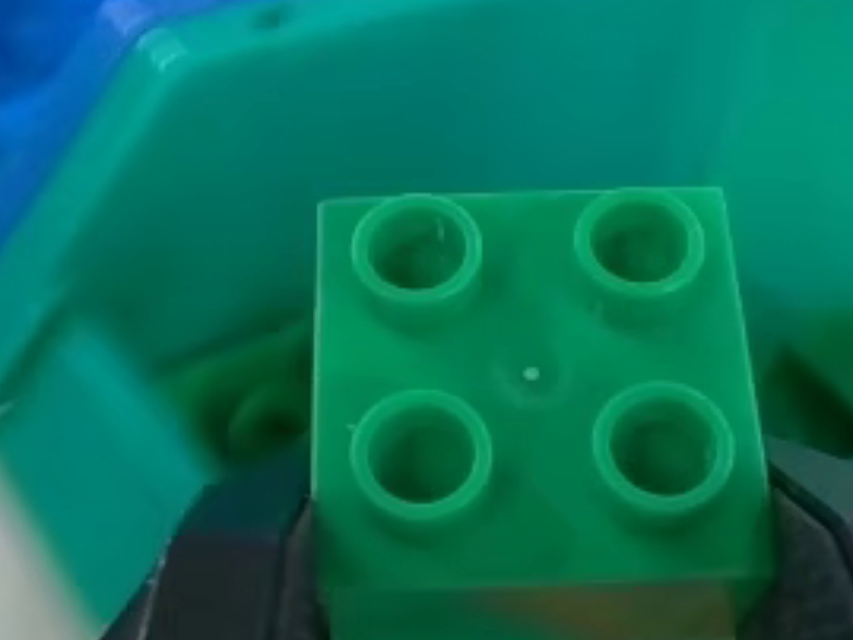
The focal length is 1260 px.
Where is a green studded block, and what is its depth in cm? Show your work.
Pixel: (540, 416)
Opposite edges: (313, 433), (760, 420)
Size in the image = sqrt((760 - 313)^2 + (433 - 420)^2) = 447 px
Real size: about 3.3 cm
Distance from the camera = focal length * real size / size in the image = 1260 * 3.3 / 447 = 9.3 cm
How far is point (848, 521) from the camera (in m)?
0.08
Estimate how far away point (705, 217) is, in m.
0.10
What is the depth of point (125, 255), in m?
0.18
